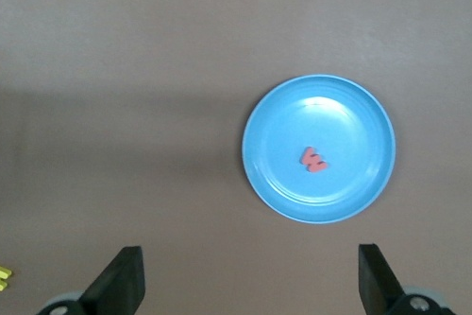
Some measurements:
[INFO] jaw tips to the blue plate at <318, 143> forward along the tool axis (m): 0.33
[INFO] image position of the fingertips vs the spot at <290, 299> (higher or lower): higher
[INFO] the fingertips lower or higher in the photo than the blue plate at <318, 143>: lower
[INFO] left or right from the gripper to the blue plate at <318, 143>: right
